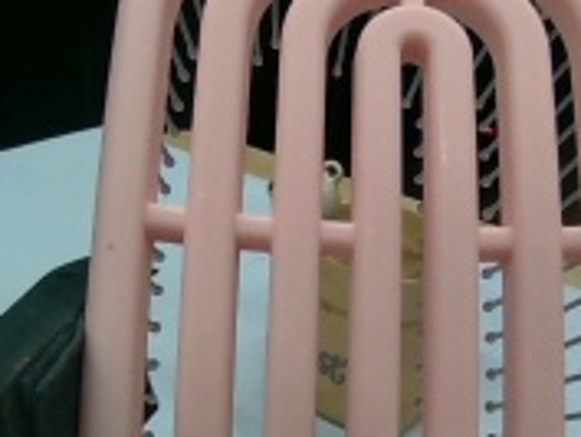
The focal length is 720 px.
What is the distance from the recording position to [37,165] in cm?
56.8

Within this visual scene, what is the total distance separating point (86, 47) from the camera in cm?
144.2

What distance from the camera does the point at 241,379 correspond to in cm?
32.8

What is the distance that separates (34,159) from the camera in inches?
22.76

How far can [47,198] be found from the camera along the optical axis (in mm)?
507

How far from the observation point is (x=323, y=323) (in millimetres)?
281

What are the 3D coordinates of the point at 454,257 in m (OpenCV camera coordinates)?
(0.017, 0.004, 0.074)

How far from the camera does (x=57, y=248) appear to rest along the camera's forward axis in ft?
1.448

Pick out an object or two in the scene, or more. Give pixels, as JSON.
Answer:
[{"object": "brush", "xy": [411, 267]}]

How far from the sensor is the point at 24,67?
134.2 centimetres
